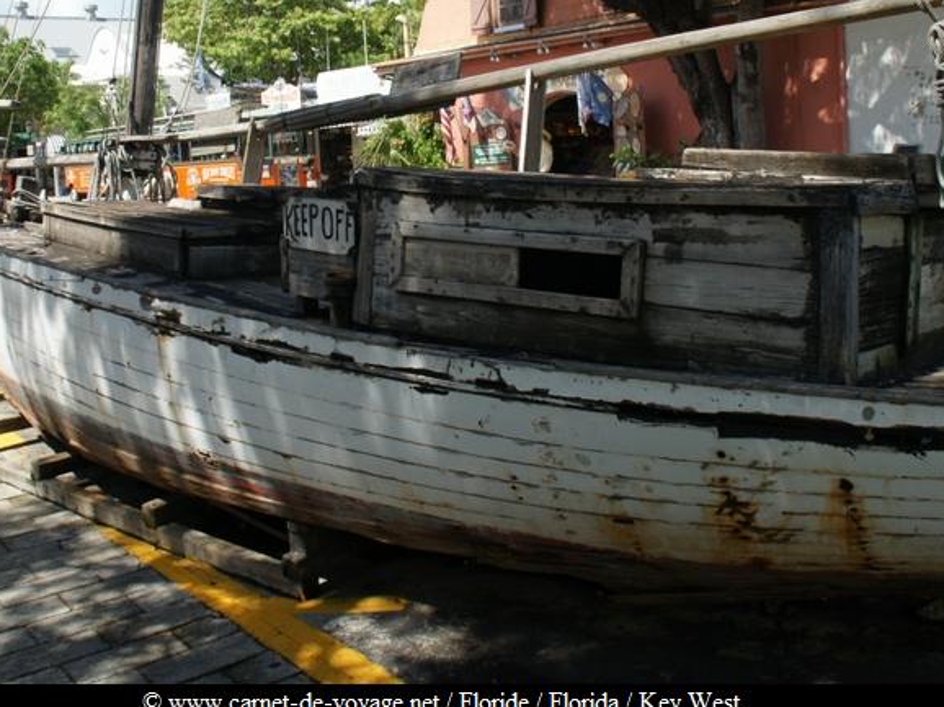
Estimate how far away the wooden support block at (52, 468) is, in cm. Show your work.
Endpoints: (30, 472), (74, 461)
Physical span ~ 26.8 cm
Span in pixels = sqrt((74 - 30)**2 + (472 - 461)**2) = 45 px
Focal length ~ 980 px
Distance = focal length * physical span / span in pixels = 980 * 26.8 / 45 = 583.6 cm
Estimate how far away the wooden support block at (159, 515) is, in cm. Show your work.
Endpoints: (140, 511), (175, 511)
Physical span ~ 17.8 cm
Span in pixels = 175 - 140 = 35 px
Distance = focal length * physical span / span in pixels = 980 * 17.8 / 35 = 498.4 cm
